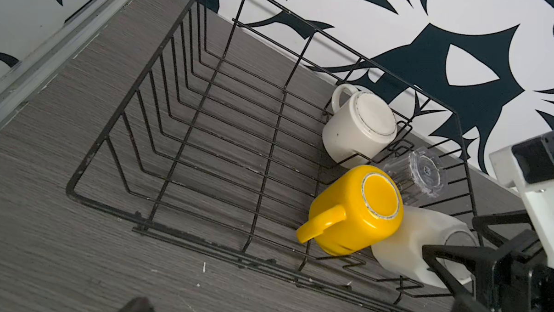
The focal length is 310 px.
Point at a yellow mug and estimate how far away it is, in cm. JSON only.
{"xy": [356, 214], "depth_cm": 31.8}
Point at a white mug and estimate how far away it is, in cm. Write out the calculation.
Location: (362, 126)
Endpoints: (328, 120), (394, 137)
Size in the image = √((394 - 328)² + (137 - 120)²) = 68 px
True size ≈ 9.4 cm
Distance from the camera = focal length × true size / size in the image = 310 × 9.4 / 68 = 42.9 cm
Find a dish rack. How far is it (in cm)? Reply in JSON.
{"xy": [212, 167], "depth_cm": 39.4}
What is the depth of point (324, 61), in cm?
61.2
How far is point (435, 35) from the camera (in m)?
0.540
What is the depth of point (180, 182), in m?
0.365
